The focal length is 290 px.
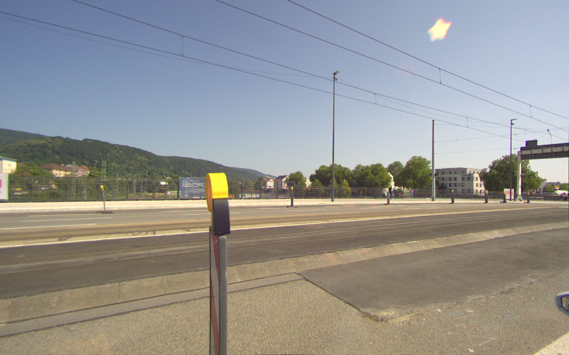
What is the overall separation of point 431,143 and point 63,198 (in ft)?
125

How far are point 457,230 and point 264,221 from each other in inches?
221

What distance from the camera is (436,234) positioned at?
294 inches

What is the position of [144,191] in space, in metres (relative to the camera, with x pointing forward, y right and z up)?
(24.41, -11.92, -0.98)

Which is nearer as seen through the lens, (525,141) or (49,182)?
(49,182)

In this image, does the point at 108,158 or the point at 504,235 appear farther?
the point at 108,158

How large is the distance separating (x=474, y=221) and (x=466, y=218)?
0.78 metres

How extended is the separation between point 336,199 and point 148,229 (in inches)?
915

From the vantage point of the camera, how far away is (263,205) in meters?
20.9

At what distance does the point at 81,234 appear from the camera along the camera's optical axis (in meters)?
6.83

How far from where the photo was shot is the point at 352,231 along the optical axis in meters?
7.58

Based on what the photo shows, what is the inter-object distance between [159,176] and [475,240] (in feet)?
78.0

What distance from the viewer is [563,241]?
759cm

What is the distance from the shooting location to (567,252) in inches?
252

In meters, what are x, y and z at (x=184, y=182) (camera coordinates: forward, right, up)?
(25.93, -9.06, -0.25)

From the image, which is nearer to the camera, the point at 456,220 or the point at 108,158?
the point at 456,220

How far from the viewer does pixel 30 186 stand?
821 inches

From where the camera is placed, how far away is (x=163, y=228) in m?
7.74

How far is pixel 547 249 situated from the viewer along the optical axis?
6.65 meters

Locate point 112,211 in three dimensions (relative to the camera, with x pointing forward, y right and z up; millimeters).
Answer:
(15386, -9204, -1623)

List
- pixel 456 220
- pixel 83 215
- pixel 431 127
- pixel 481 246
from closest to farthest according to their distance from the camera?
pixel 481 246, pixel 456 220, pixel 83 215, pixel 431 127

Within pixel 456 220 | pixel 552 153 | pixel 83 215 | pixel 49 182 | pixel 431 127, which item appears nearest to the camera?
pixel 456 220

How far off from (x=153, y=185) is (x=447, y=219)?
22349 millimetres
